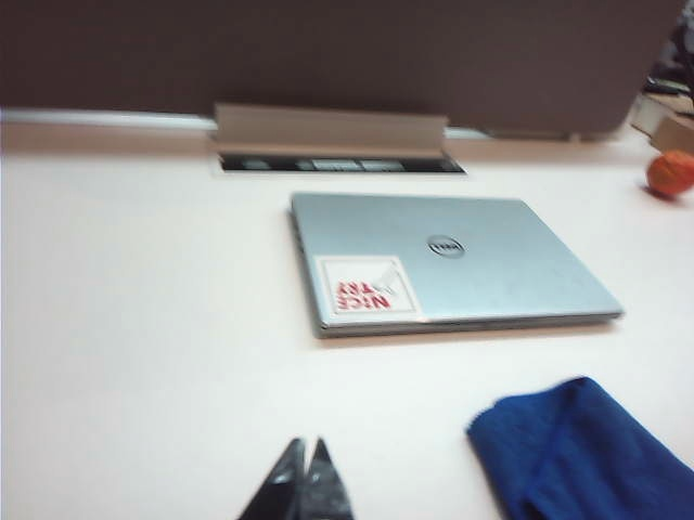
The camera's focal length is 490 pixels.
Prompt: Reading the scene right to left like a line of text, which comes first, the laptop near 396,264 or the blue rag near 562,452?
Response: the blue rag

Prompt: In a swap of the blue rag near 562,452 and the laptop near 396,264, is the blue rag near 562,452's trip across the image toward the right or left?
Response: left

